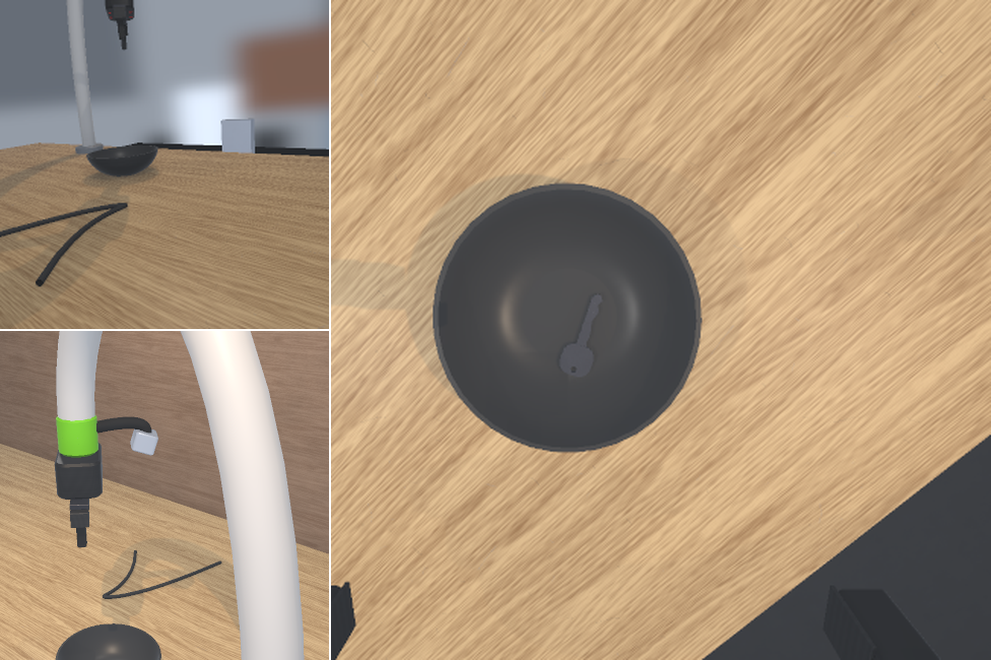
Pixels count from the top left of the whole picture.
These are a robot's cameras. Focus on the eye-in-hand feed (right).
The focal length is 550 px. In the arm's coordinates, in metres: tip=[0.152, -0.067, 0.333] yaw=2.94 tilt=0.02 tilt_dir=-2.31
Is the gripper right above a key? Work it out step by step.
Key: pixel (580, 350)
Spot straight below the gripper: (585, 358)
Offset right in the image ≈ -0.002 m
Offset up in the image ≈ 0.006 m
Image right, in the arm's axes = (cos(yaw), sin(yaw)) = (cos(2.94), sin(2.94)) = (-0.980, 0.200)
Image up, in the arm's axes = (-sin(yaw), cos(yaw)) = (-0.200, -0.980)
Move = offset right × image right + offset up × image up = -0.002 × (-0.980, 0.200) + 0.006 × (-0.200, -0.980) = (0.001, -0.006) m
Goal = tip + move = (0.152, -0.067) + (0.001, -0.006) = (0.153, -0.073) m
Length of the move = √(0.001² + (-0.006)²) = 0.006 m
Lined up (within 0.02 m)? 0.006 < 0.02, so yes
